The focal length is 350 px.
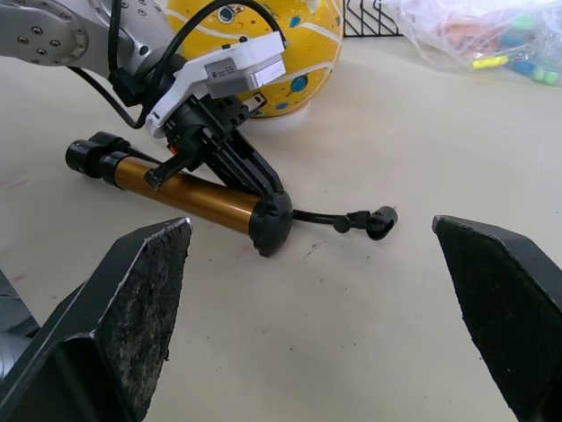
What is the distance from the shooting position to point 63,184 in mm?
301

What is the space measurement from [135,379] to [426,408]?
0.160 metres

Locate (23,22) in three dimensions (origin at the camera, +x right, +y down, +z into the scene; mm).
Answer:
(-161, -118, 214)

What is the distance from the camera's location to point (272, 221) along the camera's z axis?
23.4cm

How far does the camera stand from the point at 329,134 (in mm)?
359

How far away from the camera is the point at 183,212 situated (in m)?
0.277

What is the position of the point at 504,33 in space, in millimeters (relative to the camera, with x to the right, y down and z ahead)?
(322, -255, 496)

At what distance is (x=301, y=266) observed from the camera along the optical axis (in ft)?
0.791

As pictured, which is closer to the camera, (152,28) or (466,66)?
(152,28)

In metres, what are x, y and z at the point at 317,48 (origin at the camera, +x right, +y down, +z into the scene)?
(0.032, -0.142, 0.303)

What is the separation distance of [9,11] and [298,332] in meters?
0.261

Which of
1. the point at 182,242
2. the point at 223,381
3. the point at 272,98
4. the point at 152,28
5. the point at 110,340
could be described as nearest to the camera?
the point at 110,340

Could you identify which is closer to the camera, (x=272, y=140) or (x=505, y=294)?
(x=505, y=294)

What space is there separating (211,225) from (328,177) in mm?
110

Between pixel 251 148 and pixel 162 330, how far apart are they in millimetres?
208

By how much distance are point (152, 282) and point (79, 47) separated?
0.233 metres

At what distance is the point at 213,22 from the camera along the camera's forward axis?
1.062 ft

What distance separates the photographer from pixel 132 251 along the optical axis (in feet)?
0.231

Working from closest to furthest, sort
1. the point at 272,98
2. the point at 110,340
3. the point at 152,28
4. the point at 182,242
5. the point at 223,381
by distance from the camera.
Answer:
the point at 110,340 → the point at 182,242 → the point at 223,381 → the point at 152,28 → the point at 272,98

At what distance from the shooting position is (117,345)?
0.061 metres

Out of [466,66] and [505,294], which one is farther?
[466,66]

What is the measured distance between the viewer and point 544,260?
7.0cm

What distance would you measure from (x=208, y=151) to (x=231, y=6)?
0.537 ft
